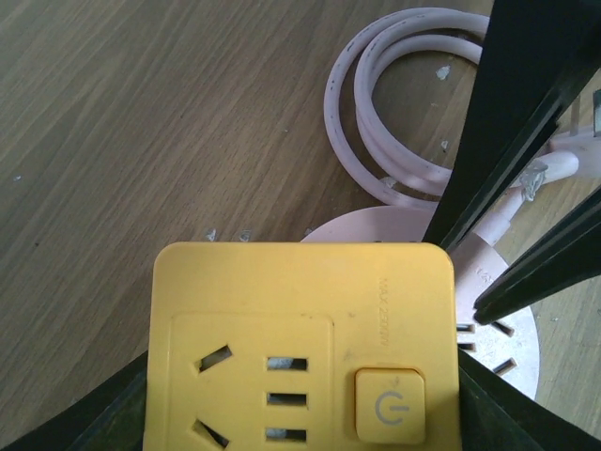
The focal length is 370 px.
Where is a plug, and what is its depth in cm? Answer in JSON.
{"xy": [300, 348], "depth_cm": 6.9}
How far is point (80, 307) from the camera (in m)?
0.156
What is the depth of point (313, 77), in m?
0.181
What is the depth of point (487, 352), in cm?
12.4
